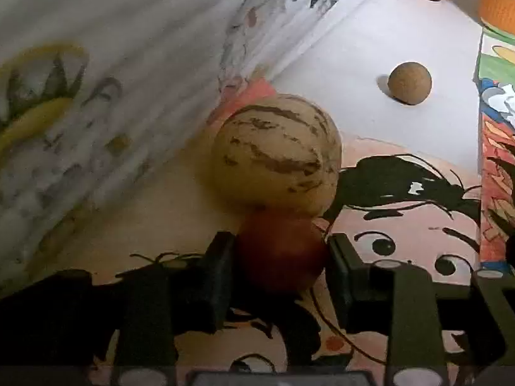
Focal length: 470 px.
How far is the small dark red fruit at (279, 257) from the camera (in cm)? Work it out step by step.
Real span ≈ 2.8 cm
Endpoints: (273, 294), (288, 212)
Span in pixels = sqrt((288 - 273)^2 + (294 - 212)^2) = 83 px
Distance = focal length * real span / span in pixels = 470 * 2.8 / 83 = 15.9 cm
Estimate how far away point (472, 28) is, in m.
0.44
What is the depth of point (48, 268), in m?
0.11
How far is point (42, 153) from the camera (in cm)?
8.9
